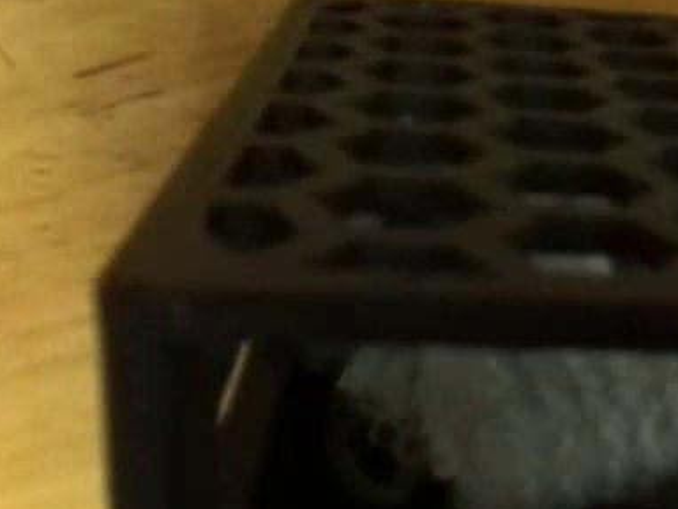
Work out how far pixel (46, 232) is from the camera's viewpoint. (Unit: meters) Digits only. 0.239
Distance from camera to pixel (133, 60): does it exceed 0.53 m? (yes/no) No.
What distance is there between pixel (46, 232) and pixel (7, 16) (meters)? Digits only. 0.037
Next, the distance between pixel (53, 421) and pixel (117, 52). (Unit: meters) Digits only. 0.071
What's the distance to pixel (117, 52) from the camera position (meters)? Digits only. 0.227
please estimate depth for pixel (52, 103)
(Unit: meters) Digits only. 0.231
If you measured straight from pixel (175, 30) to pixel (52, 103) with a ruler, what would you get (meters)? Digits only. 0.025
